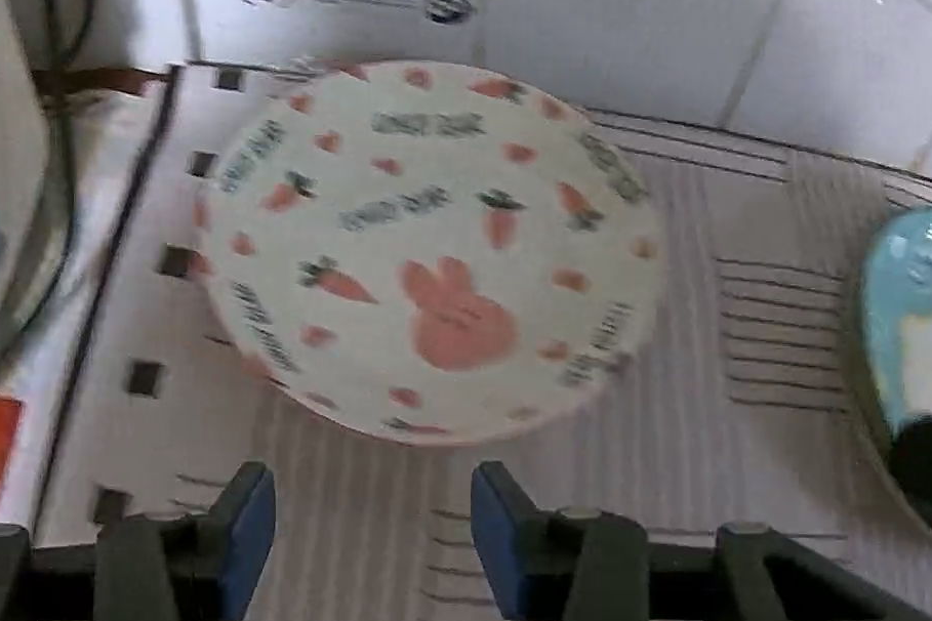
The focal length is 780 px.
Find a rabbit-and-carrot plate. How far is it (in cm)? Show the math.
Location: (433, 249)
Edge pixels: (200, 253), (663, 253)
Size in the image = 663 - 200 = 463 px
Actual size ~ 18.9 cm
Distance from the camera = focal length * actual size / size in the image = 780 * 18.9 / 463 = 31.8 cm
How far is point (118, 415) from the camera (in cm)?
28.3
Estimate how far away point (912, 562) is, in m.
0.253
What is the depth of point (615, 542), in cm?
8.9
